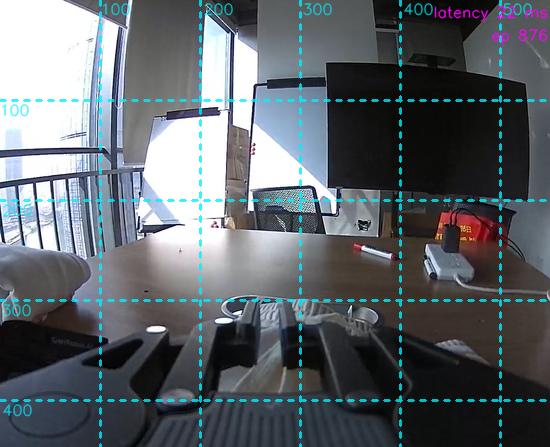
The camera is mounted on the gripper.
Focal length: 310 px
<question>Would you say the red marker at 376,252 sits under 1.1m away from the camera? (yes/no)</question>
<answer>Yes</answer>
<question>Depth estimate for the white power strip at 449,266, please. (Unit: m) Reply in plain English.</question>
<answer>Roughly 0.62m.</answer>
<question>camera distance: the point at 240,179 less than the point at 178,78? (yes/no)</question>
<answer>Yes</answer>
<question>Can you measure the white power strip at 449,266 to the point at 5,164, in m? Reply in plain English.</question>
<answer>I get 2.00m.</answer>
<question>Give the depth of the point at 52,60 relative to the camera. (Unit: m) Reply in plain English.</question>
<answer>Somewhere near 1.40m.</answer>
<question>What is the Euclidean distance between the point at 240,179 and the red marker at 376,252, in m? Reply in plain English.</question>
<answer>Estimated: 1.53m.</answer>
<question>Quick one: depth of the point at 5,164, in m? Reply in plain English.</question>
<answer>I'd estimate 1.21m.</answer>
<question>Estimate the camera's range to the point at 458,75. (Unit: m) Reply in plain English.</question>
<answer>It's 1.51m away.</answer>
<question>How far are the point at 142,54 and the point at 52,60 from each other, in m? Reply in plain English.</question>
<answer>About 0.82m, straight-line.</answer>
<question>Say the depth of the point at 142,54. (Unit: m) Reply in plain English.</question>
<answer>Roughly 2.08m.</answer>
